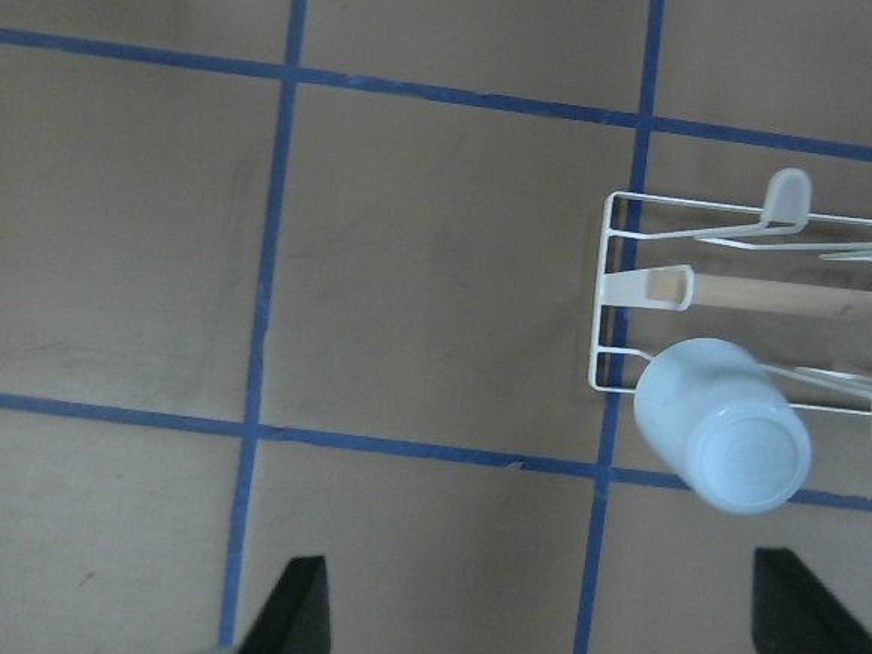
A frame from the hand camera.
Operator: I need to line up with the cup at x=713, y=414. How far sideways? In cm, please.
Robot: Best guess: 9.3 cm to the right.
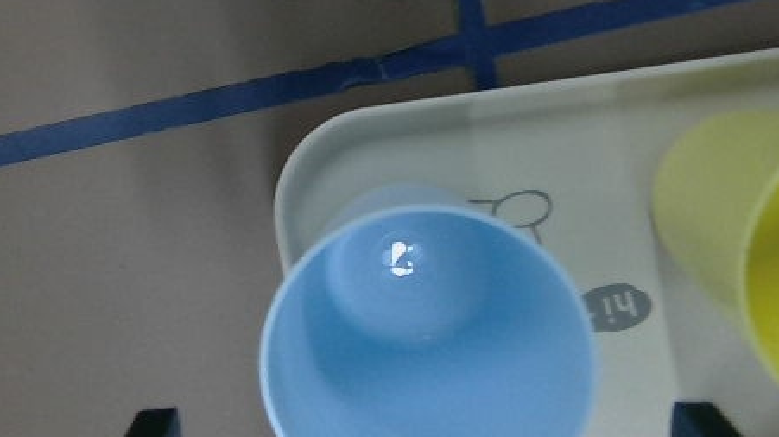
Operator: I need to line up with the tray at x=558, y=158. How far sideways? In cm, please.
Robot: Best guess: 5.0 cm to the right.
